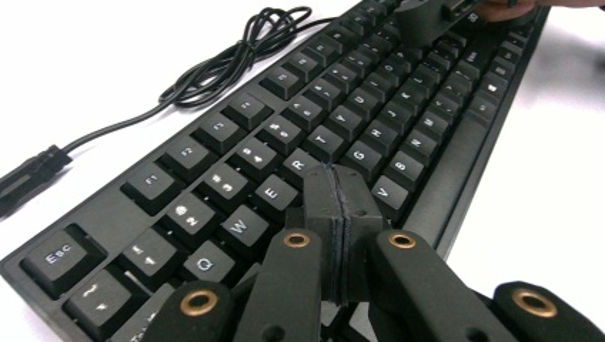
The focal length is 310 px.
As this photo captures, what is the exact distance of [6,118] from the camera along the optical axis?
6.08 inches

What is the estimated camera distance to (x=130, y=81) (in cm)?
18.1

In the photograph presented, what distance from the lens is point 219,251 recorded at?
11.2 cm

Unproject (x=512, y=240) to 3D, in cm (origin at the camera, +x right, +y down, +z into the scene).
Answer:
(10.7, 3.5, 15.6)

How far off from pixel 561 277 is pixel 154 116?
222 mm

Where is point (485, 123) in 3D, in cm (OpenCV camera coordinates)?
(10.6, -2.8, 17.8)

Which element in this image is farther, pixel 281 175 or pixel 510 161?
pixel 510 161

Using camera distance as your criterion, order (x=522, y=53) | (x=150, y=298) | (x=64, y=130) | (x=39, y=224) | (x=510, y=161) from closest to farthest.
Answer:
(x=150, y=298) → (x=39, y=224) → (x=64, y=130) → (x=510, y=161) → (x=522, y=53)

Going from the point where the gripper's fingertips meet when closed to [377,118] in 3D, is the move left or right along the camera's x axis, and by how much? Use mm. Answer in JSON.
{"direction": "right", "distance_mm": 31}

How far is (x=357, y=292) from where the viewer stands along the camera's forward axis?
0.074 meters

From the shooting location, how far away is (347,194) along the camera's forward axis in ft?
0.267

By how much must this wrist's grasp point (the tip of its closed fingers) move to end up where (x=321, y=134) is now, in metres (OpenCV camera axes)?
(0.000, -0.025, 0.037)

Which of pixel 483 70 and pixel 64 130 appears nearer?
pixel 64 130

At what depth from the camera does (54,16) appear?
204mm

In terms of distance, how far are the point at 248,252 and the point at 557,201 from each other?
0.576 feet

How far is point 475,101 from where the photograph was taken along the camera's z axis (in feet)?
0.611

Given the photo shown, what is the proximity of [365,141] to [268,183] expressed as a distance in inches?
2.24

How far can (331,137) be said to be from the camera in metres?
0.150

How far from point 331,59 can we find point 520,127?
0.135 metres

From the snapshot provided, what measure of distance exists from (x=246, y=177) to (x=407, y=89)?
0.110 meters

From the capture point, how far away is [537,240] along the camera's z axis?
15.8cm

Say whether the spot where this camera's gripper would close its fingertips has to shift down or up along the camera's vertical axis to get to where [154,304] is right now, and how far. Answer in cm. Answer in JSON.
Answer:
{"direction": "down", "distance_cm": 3.6}

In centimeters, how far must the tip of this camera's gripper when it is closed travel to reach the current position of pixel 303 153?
3.4

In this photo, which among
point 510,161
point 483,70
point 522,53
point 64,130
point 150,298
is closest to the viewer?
point 150,298

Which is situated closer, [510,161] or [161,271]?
[161,271]

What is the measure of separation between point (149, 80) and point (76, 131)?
0.050 m

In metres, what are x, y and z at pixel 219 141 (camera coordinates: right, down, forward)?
(-0.037, -0.013, 0.138)
